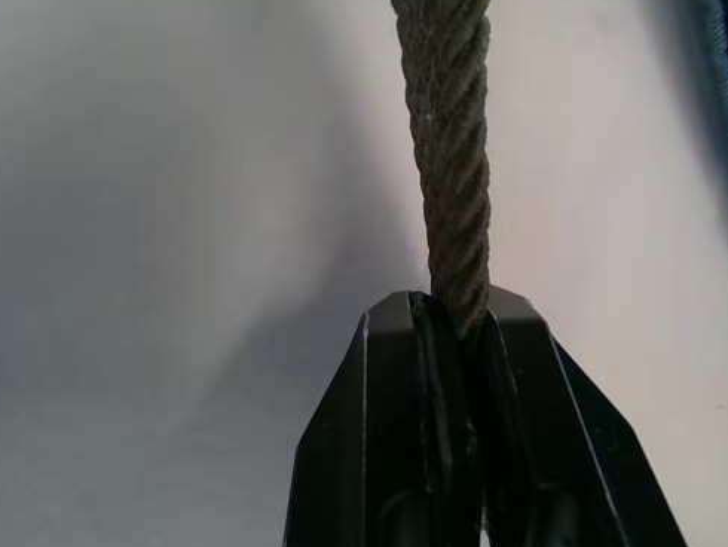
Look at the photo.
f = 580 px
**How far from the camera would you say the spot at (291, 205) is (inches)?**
It's about 3.8 inches away.

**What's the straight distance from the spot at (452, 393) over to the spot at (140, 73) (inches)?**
Somewhere around 2.6 inches.

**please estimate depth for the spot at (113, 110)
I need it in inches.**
Roughly 3.4 inches.

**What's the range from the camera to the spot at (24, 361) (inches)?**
3.2 inches.

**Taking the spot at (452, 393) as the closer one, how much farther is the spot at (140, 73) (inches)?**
Roughly 0.8 inches farther from the camera.

